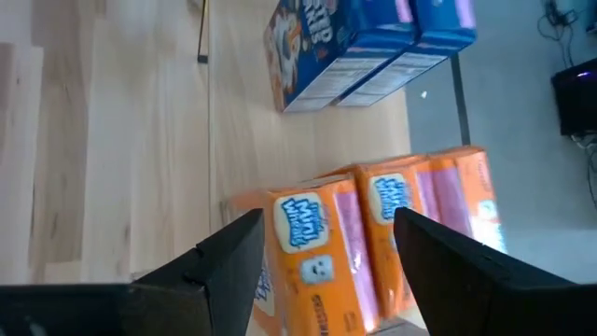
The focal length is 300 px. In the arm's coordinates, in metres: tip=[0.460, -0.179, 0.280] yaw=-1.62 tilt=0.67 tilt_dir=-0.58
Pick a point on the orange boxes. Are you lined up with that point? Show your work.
Orange boxes: at (321, 232)
Spot straight below the gripper: (315, 221)
Error right in the picture ≈ 0.003 m
Error up in the picture ≈ -0.005 m
Picture right, in the arm's axes = (cos(yaw), sin(yaw)) = (cos(-1.62), sin(-1.62)) = (-0.049, -0.999)
Picture up, in the arm's axes = (-sin(yaw), cos(yaw)) = (0.999, -0.049)
Move = error right × picture right + error up × picture up = 0.003 × (-0.049, -0.999) + (-0.005) × (0.999, -0.049) = (-0.005, -0.003) m
Target = tip + move = (0.460, -0.179) + (-0.005, -0.003) = (0.455, -0.182) m
Length of the move = √((-0.005)² + (-0.003)²) = 0.006 m
Lined up (within 0.02 m)? 0.006 < 0.02, so yes
